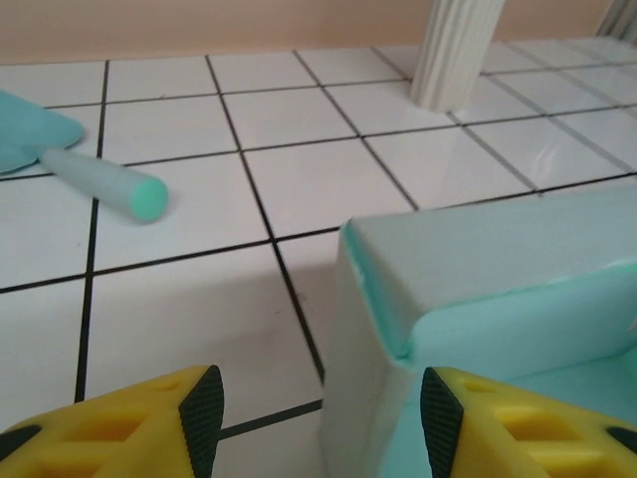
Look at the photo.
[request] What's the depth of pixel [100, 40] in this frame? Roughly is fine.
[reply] Approx. 42 centimetres
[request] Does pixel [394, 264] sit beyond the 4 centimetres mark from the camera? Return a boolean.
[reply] True
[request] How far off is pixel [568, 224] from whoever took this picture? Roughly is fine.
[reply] Approx. 10 centimetres
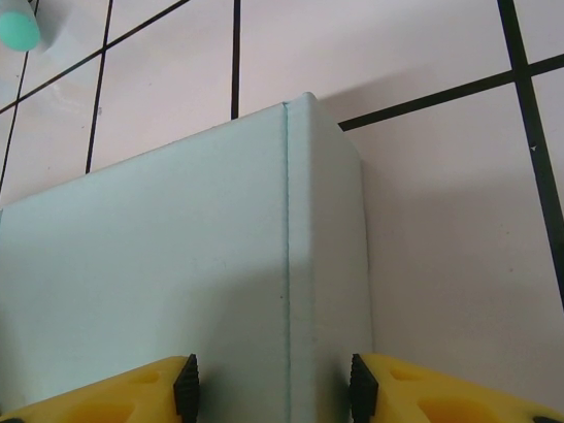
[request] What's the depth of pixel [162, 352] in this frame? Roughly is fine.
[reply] Approx. 10 centimetres
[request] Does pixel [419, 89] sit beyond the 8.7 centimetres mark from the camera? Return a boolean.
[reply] True
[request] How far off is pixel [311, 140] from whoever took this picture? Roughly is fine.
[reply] Approx. 10 centimetres
